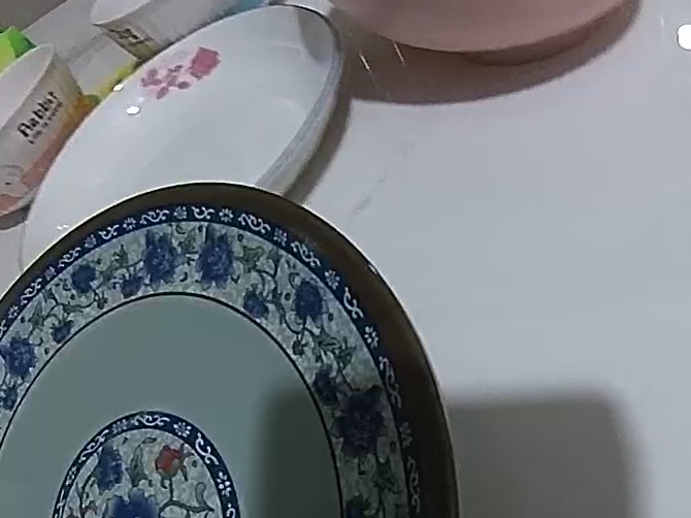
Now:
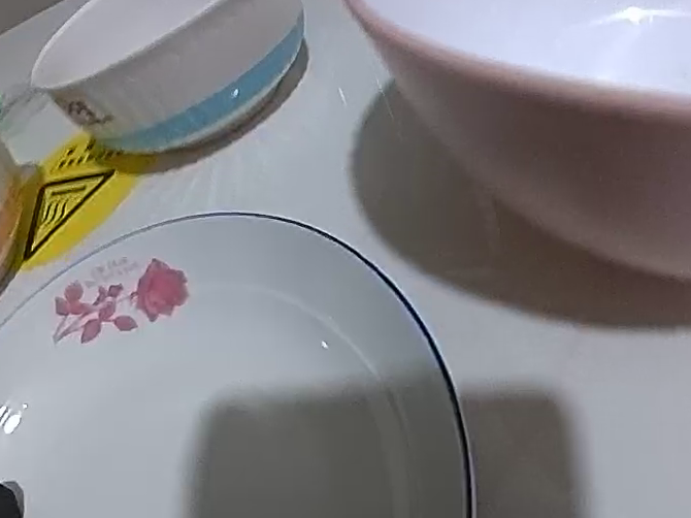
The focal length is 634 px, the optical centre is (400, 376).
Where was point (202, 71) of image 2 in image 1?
[208, 1]
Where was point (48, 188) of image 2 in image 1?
hidden
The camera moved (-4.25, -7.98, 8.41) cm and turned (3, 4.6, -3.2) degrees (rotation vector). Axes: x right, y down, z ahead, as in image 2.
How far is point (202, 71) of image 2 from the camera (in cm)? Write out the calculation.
Match in image 1: (208, 1)
Lens distortion: too large to triangulate
Depth by eye ≈ 18.8 cm
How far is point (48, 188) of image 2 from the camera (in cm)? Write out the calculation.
Match in image 1: hidden, so can't triangulate
Depth by eye ≈ 26.7 cm
